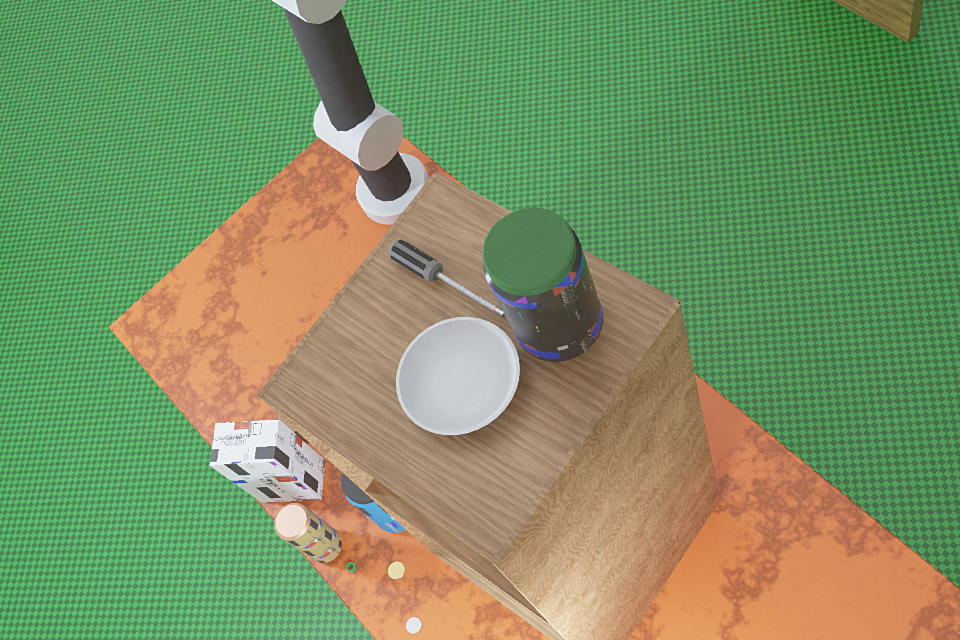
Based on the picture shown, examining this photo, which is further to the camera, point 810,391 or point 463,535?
point 810,391

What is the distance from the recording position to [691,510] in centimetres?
145.0

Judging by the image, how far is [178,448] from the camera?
2718mm

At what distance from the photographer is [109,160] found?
10.441ft

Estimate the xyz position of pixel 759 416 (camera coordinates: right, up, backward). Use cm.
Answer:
(59.3, -20.5, -240.1)

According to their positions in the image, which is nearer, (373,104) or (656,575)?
(656,575)

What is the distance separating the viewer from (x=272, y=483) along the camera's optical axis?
64.61 inches

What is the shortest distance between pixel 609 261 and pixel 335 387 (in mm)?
1644

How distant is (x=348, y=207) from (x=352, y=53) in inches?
14.95

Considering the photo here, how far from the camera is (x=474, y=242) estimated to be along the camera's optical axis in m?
1.113

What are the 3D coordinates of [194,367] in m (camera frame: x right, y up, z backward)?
(-0.471, -0.078, -1.868)

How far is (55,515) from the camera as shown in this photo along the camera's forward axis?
2.721 meters

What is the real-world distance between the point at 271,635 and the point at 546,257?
177.9 centimetres

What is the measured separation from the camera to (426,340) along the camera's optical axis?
1060 mm

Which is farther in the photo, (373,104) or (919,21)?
(919,21)

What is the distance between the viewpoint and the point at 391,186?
72.49 inches

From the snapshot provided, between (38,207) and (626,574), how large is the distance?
239.2 centimetres
